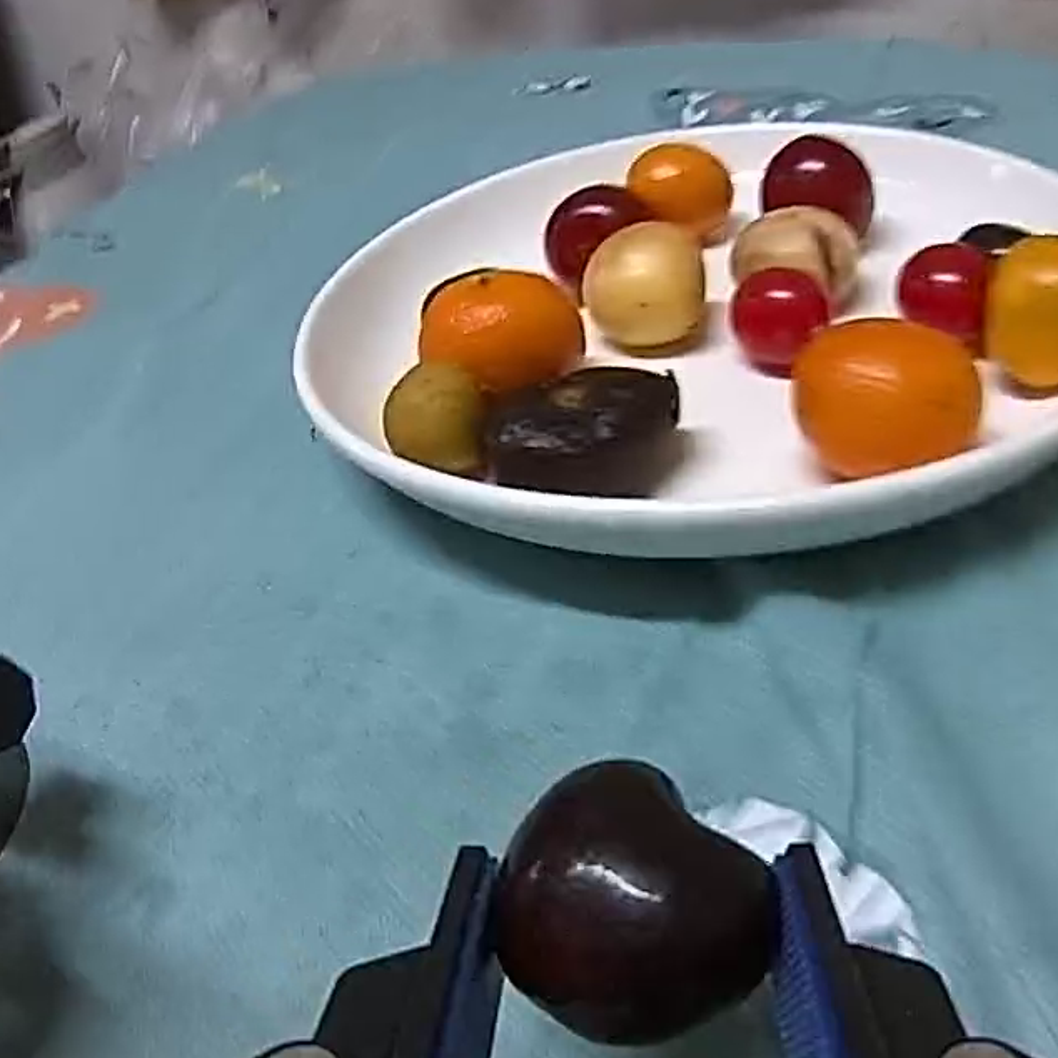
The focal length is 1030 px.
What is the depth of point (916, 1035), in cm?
8.3
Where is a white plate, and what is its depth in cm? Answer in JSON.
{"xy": [392, 464], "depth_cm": 22.4}
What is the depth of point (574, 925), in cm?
10.4
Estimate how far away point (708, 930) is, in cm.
10.4
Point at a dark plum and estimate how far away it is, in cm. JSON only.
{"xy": [634, 927], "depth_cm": 10.3}
